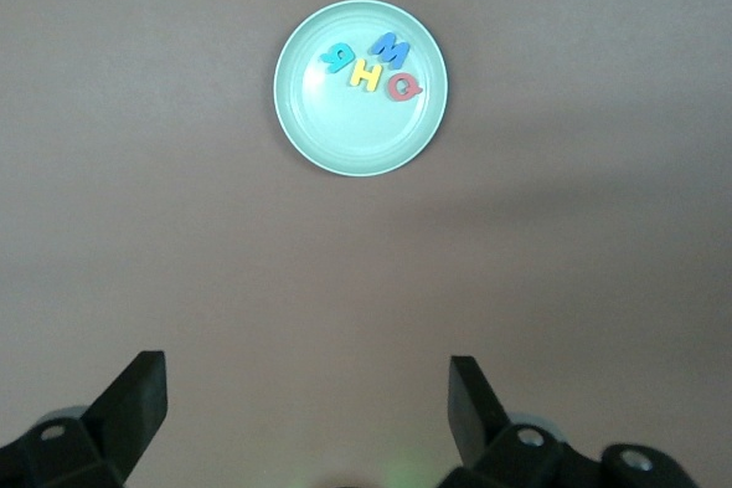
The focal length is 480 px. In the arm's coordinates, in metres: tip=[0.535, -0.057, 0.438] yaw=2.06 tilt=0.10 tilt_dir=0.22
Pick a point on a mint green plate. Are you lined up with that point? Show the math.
Mint green plate: pixel (355, 131)
Spot straight below the gripper: (339, 183)
Gap right in the picture ≈ 0.021 m
Gap up in the picture ≈ 0.066 m
Picture right, in the arm's axes = (cos(yaw), sin(yaw)) = (cos(2.06), sin(2.06)) = (-0.470, 0.883)
Picture up, in the arm's axes = (-sin(yaw), cos(yaw)) = (-0.883, -0.470)
Move = gap right × picture right + gap up × picture up = 0.021 × (-0.470, 0.883) + 0.066 × (-0.883, -0.470) = (-0.068, -0.012) m
Target = tip + move = (0.535, -0.057) + (-0.068, -0.012) = (0.467, -0.069) m
Distance to move = √((-0.068)² + (-0.012)²) = 0.069 m
Lined up (within 0.02 m)? 0.069 ≥ 0.02, so no
